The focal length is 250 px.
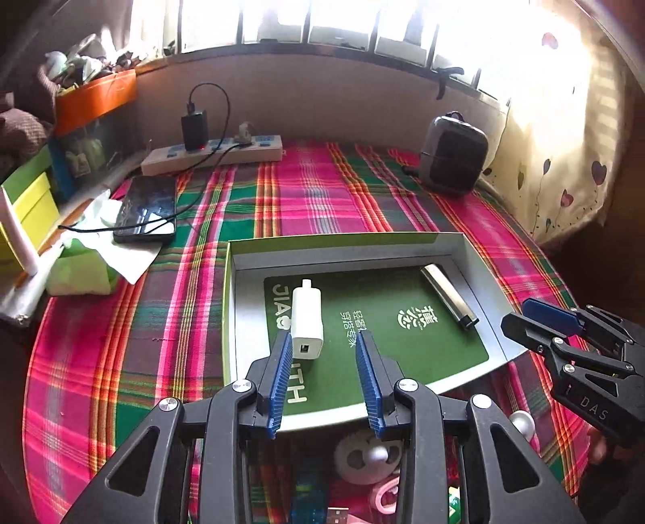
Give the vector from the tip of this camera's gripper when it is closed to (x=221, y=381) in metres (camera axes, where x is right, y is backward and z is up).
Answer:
(-0.069, -0.019, -0.039)

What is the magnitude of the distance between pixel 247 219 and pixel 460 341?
250 millimetres

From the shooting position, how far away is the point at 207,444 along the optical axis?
0.161 feet

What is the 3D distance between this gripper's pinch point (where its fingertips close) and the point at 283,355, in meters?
0.037

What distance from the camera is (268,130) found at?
1.522ft

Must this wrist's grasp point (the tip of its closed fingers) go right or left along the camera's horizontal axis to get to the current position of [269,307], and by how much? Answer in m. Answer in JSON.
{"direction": "left", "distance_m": 0.041}

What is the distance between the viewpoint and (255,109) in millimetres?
425

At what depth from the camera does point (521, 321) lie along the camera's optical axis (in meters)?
0.122

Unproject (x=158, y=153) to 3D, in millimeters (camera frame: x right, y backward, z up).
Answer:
(-295, -338, 218)

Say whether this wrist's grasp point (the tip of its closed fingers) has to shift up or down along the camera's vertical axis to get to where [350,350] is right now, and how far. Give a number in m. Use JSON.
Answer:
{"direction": "down", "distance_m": 0.021}

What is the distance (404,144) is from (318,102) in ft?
0.735

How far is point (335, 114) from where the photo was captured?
453 millimetres

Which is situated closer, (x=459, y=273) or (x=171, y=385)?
(x=171, y=385)

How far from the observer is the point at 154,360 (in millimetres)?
150

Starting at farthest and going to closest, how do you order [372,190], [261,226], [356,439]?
[372,190] → [261,226] → [356,439]

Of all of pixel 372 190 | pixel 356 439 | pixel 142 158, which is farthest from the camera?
pixel 142 158

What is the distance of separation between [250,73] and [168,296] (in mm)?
464

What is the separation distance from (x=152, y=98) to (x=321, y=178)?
451mm

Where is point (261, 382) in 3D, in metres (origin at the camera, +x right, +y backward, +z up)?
(-0.021, -0.079, -0.038)

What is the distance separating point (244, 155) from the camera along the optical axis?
1.176 feet

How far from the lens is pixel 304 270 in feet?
0.727

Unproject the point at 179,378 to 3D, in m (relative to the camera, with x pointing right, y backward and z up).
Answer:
(-0.102, -0.145, -0.075)

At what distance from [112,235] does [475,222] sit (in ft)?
1.596

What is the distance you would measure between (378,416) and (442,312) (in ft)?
0.557

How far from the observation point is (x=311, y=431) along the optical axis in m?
0.136

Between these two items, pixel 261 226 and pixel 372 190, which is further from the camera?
pixel 372 190
